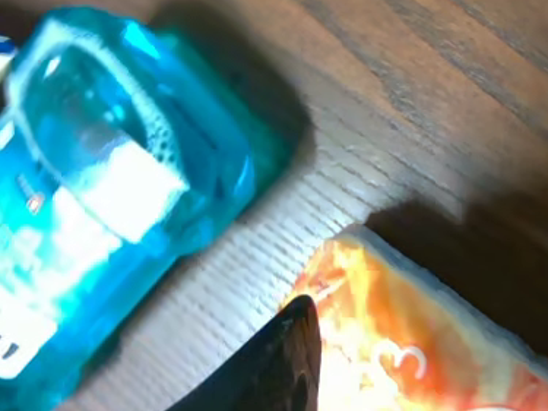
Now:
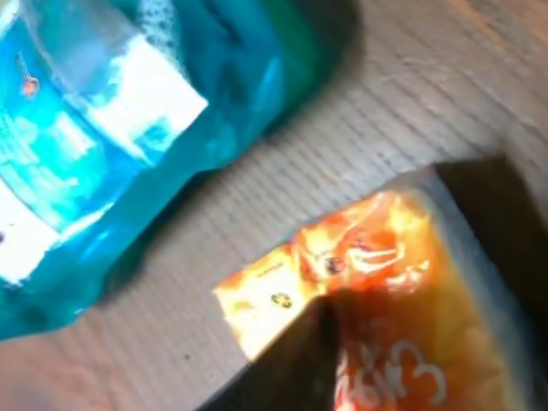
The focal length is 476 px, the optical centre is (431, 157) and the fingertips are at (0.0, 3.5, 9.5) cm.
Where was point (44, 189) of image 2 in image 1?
[45, 288]
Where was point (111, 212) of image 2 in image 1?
[109, 299]
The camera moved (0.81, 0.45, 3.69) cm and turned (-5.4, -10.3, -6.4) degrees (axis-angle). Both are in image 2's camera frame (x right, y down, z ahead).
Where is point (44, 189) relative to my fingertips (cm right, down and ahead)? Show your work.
Match in image 1: (45, 288)
Lens distortion: small
With the camera's turn undone = (45, 288) rotated by (5.4, 10.3, 6.4) degrees = (167, 195)
Disparity in x = 167 - 44 = 123 px
Pixels from centre = 167 - 431 = -264 px
Depth = (focal length · move right - pixels from centre · move ahead) / disparity = (476 · 0.81 - (-264) · 3.69) / 123 = (385.56 - (-974.16)) / 123 = 1359.72 / 123 = 11.1 cm
Right of the camera = (x - centre x) · depth / focal length = (44 - 431) · 11.1 / 476 = -9.0 cm
Down from the camera = (y - centre y) · depth / focal length = (189 - 157) · 11.1 / 476 = 0.7 cm
From the fingertips = (right, down, depth) - fingertips = (-9.0, 0.7, 11.1) - (0.0, 3.5, 9.5) = (-9.0, -2.8, 1.6) cm
Between the fingers? no
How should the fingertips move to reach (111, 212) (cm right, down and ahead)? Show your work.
Match in image 1: (109, 299)
Lens distortion: small
With the camera's turn undone = (109, 299) rotated by (5.4, 10.3, 6.4) degrees = (216, 212)
Disparity in x = 216 - 111 = 105 px
Pixels from centre = 216 - 431 = -215 px
Depth = (focal length · move right - pixels from centre · move ahead) / disparity = (476 · 0.81 - (-215) · 3.69) / 105 = (385.56 - (-793.35)) / 105 = 1178.91 / 105 = 11.2 cm
Right of the camera = (x - centre x) · depth / focal length = (111 - 431) · 11.2 / 476 = -7.5 cm
Down from the camera = (y - centre y) · depth / focal length = (212 - 157) · 11.2 / 476 = 1.3 cm
From the fingertips = (right, down, depth) - fingertips = (-7.5, 1.3, 11.2) - (0.0, 3.5, 9.5) = (-7.5, -2.2, 1.7) cm
Between the fingers? no
